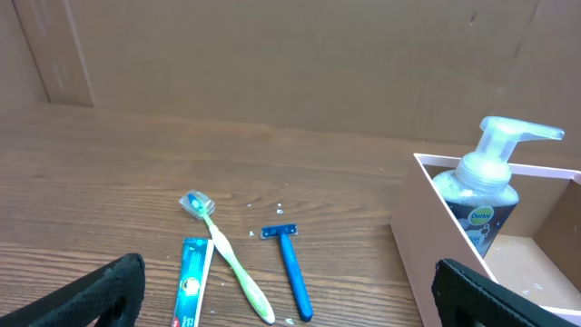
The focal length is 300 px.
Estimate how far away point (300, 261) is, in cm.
31.0
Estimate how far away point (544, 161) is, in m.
0.580
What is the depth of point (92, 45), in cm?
55.2
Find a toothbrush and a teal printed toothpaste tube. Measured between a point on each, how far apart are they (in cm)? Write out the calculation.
Toothbrush: at (192, 203), depth ≈ 34.8 cm
Teal printed toothpaste tube: at (198, 246), depth ≈ 30.3 cm
Gap in the image plane ≈ 4.3 cm
Depth gap = 34.8 - 30.3 = 4.5 cm
Total distance = √(gap in the image plane² + depth gap²) = √(4.3² + 4.5²) = 6.2 cm
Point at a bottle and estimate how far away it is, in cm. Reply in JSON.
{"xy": [478, 194], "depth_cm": 26.8}
